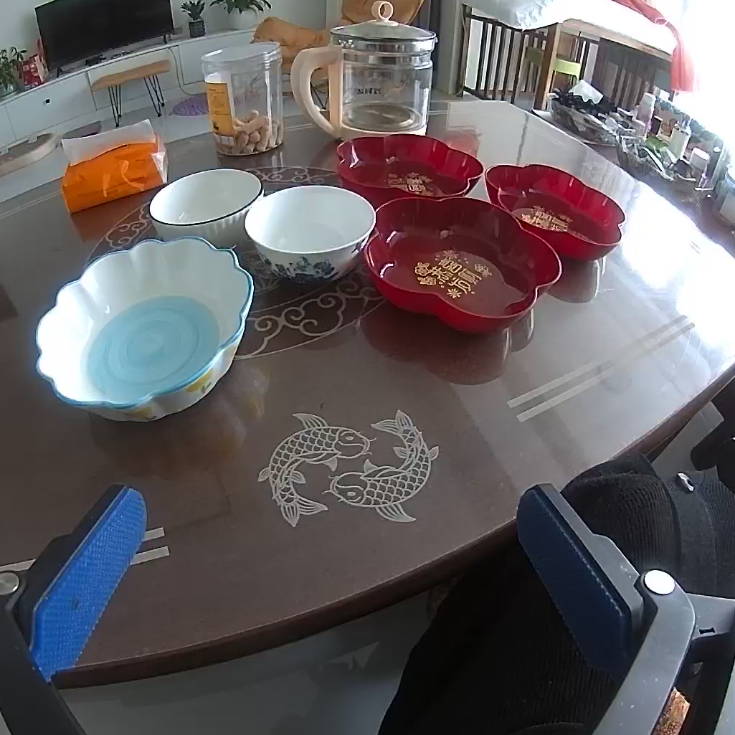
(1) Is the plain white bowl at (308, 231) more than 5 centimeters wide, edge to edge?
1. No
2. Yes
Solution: 2
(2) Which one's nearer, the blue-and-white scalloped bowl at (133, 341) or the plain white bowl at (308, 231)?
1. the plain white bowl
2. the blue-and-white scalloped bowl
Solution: 2
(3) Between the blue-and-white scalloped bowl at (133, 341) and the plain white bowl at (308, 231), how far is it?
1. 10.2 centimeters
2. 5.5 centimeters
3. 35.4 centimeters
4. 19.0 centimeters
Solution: 4
